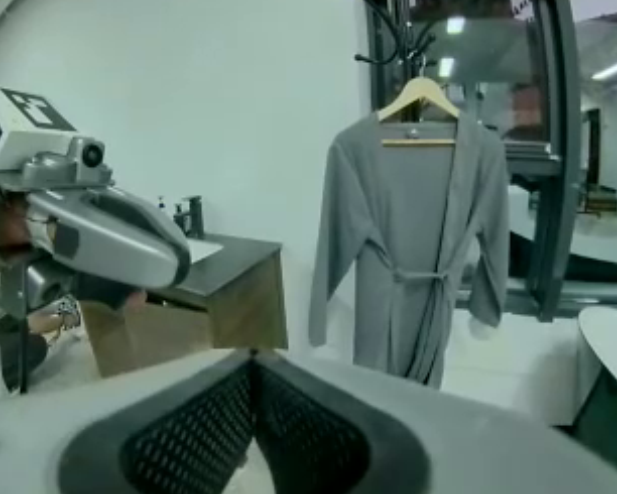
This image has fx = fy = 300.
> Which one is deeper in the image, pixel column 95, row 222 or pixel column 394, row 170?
pixel column 394, row 170
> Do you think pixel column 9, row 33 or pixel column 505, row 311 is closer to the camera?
pixel column 505, row 311
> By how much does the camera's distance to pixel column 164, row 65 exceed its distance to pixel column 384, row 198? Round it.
39 cm
